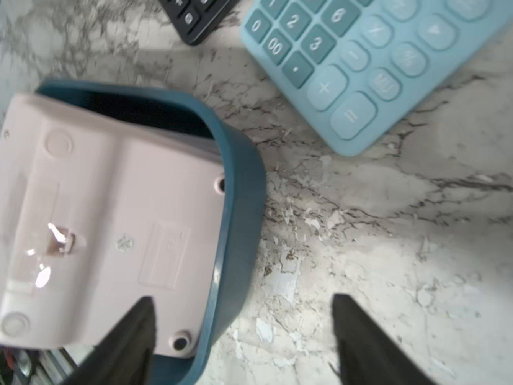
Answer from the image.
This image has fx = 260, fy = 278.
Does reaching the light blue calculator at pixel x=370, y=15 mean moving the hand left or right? right
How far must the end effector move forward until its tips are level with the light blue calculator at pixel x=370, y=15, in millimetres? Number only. 89
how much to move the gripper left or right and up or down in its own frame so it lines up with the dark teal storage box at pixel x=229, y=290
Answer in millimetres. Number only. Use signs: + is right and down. -5, 33
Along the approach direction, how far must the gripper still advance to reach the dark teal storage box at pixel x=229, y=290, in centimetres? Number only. 3.7
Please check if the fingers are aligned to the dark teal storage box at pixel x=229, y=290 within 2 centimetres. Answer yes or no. no
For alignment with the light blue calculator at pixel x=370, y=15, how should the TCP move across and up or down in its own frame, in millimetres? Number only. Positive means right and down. 67, -94
